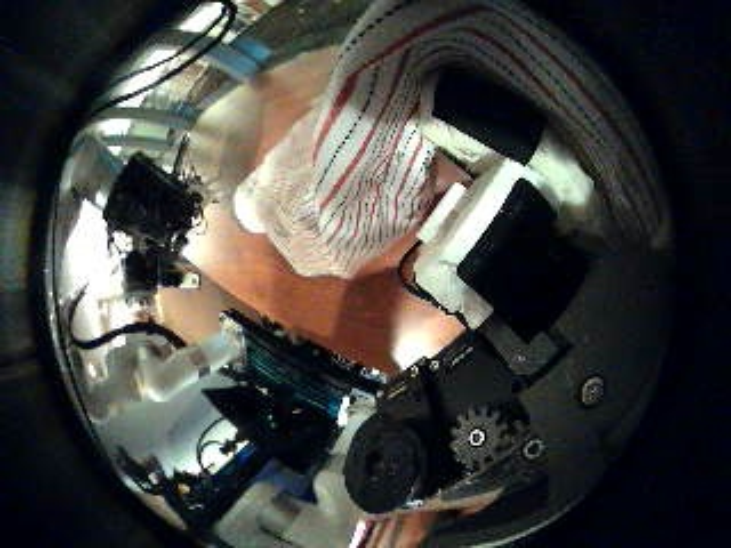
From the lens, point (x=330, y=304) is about 0.255 m away.
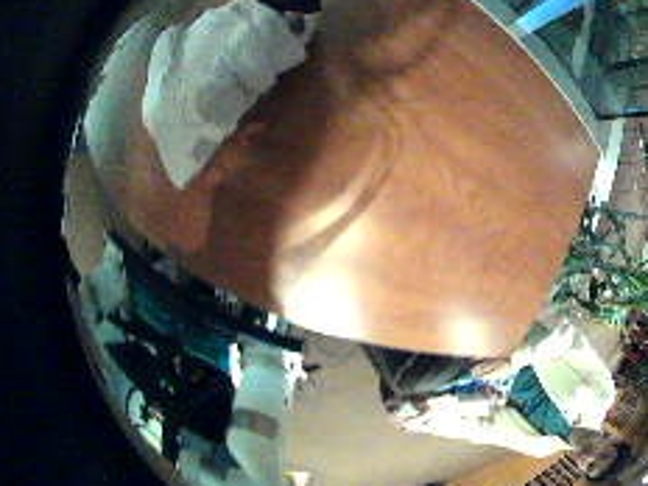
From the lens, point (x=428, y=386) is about 0.585 m away.
